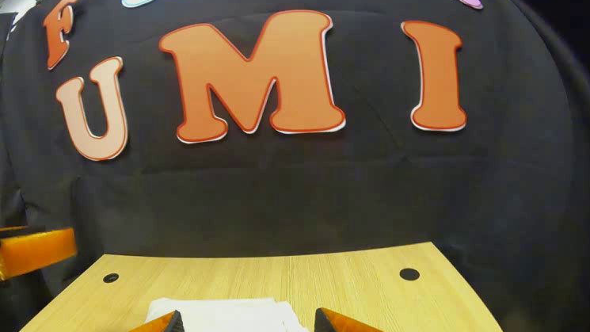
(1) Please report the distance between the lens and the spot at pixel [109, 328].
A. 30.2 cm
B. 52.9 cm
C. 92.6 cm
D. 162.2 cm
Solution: A.
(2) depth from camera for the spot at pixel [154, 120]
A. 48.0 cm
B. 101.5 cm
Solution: A.
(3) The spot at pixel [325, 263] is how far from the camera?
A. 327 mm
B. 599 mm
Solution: B.
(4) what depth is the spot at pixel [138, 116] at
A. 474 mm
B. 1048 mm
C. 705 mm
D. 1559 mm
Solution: A.
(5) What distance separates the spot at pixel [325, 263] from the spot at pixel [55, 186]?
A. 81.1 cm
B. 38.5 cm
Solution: A.
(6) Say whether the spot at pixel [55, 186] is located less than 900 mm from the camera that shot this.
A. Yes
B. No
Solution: A.
